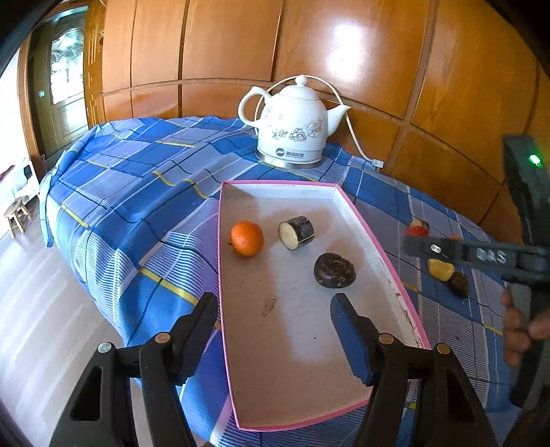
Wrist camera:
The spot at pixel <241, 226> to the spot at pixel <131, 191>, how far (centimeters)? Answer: The distance is about 22.3 cm.
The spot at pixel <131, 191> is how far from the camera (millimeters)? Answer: It's roughly 289 mm from the lens.
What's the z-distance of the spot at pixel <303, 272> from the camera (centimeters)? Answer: That's 23.4 cm.
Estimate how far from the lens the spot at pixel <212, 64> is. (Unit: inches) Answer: 19.6 in or so.
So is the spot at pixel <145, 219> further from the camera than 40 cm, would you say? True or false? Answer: False
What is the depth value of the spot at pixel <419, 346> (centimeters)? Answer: About 15.7 cm.
